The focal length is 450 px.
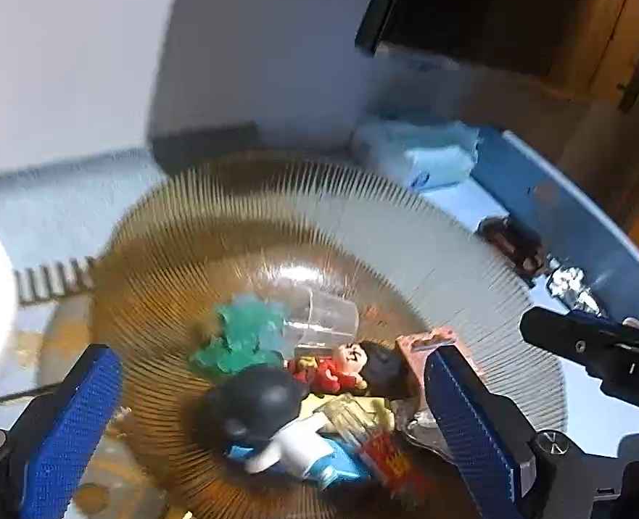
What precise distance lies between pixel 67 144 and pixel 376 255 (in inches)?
9.97

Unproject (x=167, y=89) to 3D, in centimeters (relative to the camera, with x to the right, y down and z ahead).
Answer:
(-11.4, -12.9, 30.6)

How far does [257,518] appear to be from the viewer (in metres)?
0.180

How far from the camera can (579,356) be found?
0.172m

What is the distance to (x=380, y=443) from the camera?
228 millimetres

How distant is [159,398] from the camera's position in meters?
0.202

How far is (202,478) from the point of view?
0.182 m

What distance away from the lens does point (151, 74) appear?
288 millimetres

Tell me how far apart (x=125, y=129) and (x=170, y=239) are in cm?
12.4

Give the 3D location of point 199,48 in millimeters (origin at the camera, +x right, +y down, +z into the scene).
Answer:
(-87, -157, 296)

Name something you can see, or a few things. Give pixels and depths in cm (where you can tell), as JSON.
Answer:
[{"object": "red-and-black doll", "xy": [350, 368], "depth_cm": 25.1}, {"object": "clear cup", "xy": [326, 319]}]

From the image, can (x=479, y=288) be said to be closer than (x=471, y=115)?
Yes

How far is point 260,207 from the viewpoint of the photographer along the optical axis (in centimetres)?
30.4

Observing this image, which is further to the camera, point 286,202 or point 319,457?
point 286,202

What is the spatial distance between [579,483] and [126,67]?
0.328 metres

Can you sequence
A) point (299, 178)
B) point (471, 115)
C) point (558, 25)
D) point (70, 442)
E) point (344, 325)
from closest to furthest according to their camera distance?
1. point (70, 442)
2. point (344, 325)
3. point (299, 178)
4. point (558, 25)
5. point (471, 115)

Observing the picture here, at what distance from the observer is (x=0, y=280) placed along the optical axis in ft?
0.689

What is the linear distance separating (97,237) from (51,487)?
0.245 meters
